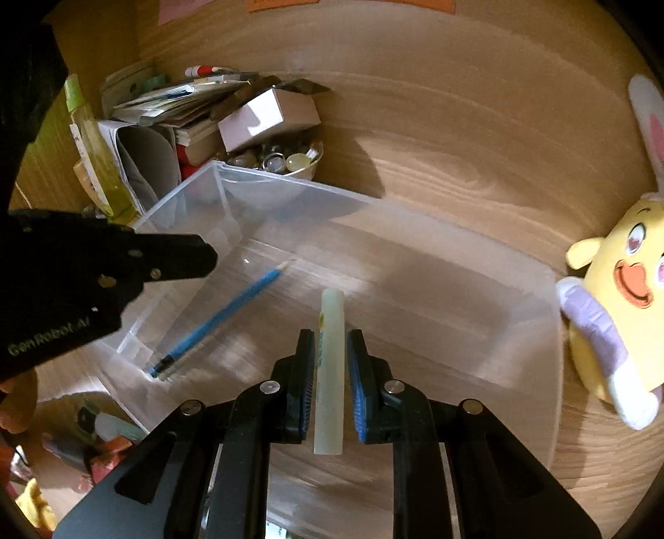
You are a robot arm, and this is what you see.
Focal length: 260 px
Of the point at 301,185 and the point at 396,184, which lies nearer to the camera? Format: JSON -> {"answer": "point at 301,185"}
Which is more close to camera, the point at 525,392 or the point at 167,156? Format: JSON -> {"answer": "point at 525,392"}
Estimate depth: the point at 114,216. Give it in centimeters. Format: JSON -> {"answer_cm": 24.1}
